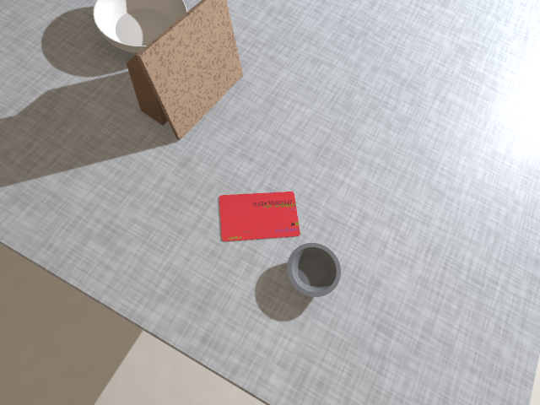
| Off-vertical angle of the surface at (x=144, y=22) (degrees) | 90 degrees |
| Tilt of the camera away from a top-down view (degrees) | 24 degrees |
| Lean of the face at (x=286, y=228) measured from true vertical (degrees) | 90 degrees |
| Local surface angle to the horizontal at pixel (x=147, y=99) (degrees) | 90 degrees |
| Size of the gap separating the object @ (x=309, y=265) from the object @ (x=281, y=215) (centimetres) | 2.0 centimetres |
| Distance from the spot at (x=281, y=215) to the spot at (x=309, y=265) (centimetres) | 6.3 centimetres |
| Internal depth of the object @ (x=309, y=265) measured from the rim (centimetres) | 1.4 centimetres |
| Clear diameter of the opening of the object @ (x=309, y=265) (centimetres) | 4.7 centimetres |
